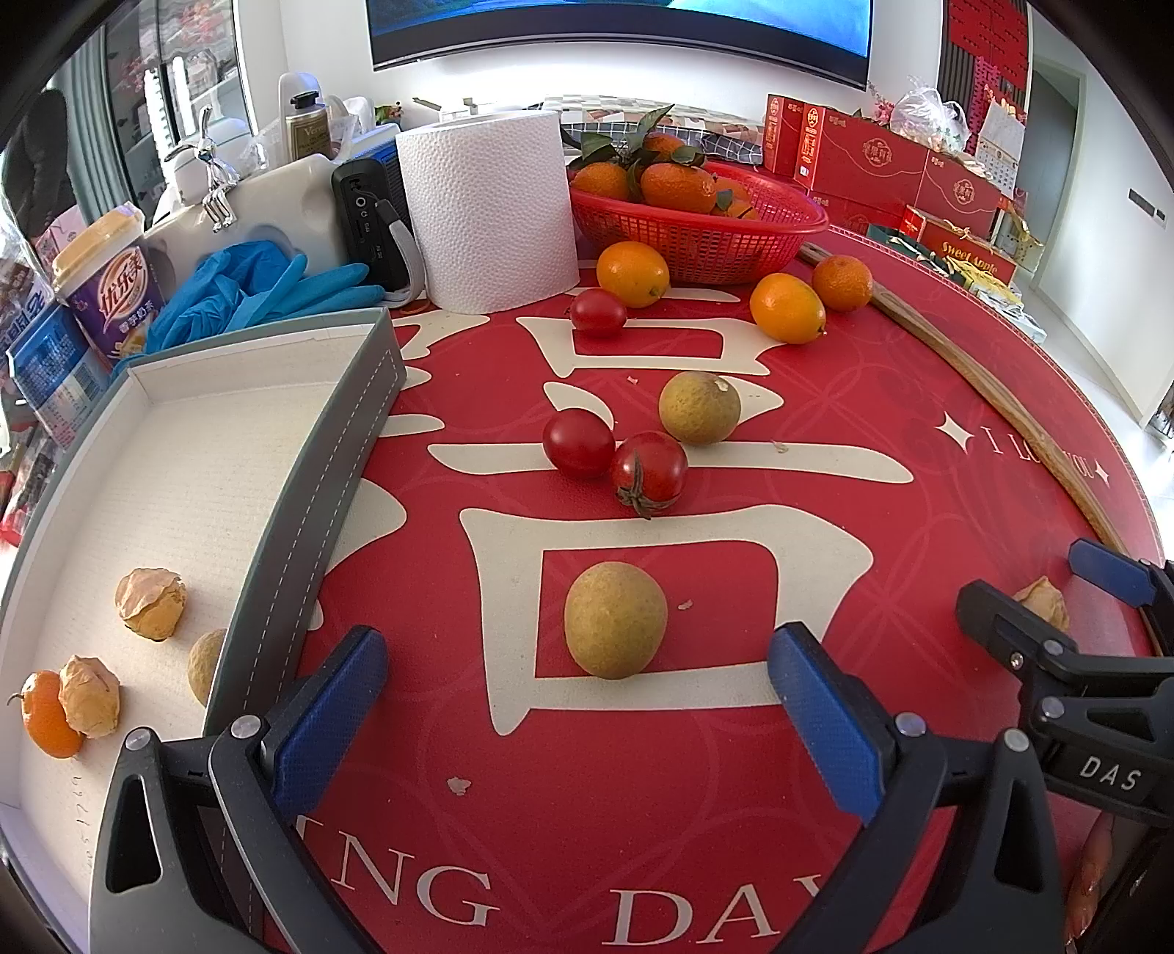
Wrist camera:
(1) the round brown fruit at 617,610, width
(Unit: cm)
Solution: 2.3 cm
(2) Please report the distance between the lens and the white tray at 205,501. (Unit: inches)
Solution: 5.6 in
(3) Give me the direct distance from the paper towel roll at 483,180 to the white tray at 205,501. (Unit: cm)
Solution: 18.1 cm
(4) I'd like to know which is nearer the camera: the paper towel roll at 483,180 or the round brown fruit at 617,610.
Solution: The round brown fruit
